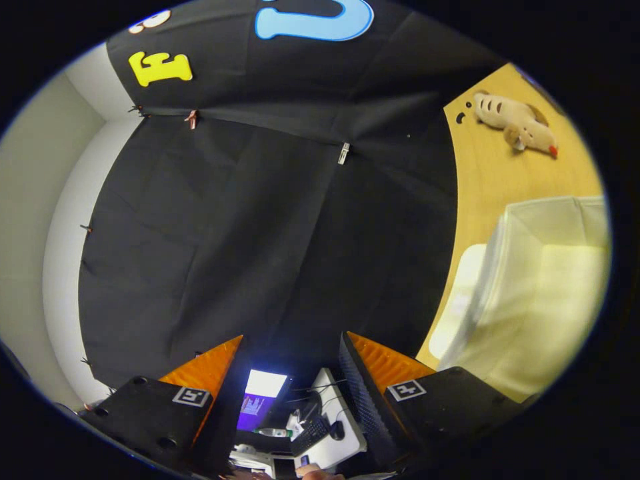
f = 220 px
range the lit screen at pixel column 263, row 393 to point column 347, row 148 = 1106 mm.
estimated depth of the lit screen at pixel column 263, row 393 = 572 mm.
point column 123, row 169–point column 275, row 178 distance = 858 mm.
point column 271, row 303 range from camera = 727 mm.
point column 347, row 148 depth (from camera) = 793 mm.
point column 271, row 303 → point column 201, row 204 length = 509 mm.
point column 334, row 91–point column 317, row 269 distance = 749 mm.
